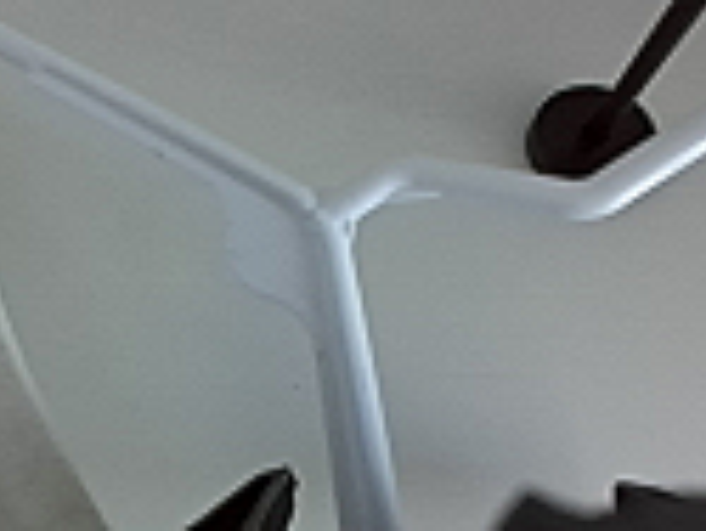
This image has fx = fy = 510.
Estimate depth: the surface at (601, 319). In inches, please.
Approximately 7.9 inches
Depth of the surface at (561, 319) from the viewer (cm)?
Approximately 20.0 centimetres
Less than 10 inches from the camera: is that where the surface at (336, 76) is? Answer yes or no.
Yes
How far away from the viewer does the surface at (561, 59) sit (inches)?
Approximately 8.4 inches
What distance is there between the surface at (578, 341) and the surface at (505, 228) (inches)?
Approximately 2.1 inches
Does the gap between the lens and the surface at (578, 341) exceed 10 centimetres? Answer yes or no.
Yes
